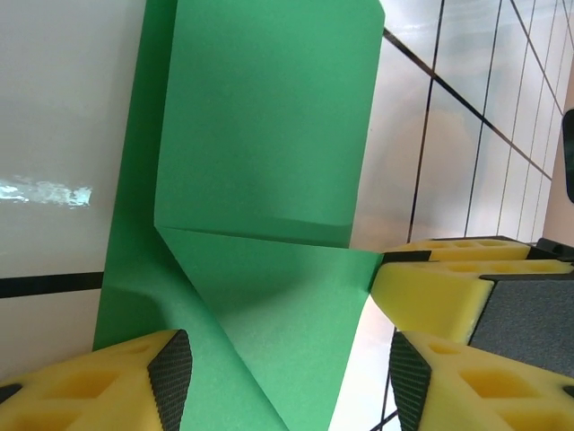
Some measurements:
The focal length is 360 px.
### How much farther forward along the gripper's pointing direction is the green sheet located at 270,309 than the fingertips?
1.9 cm

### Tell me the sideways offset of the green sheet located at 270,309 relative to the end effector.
left: 0.6 cm

